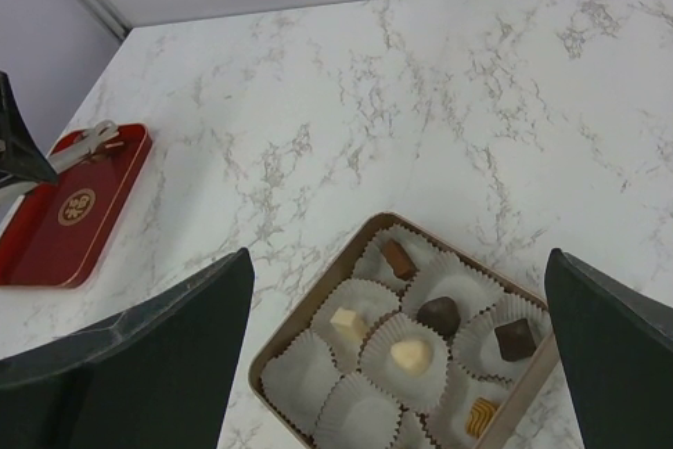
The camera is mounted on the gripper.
the tan box at pixel <526, 387> L/R of the gripper: Right.
end effector tip to the chocolate at pixel <514, 336> distance: 29.4 cm.
forward reach from the fingertips to the tan box at pixel <526, 387>: 5.8 cm.
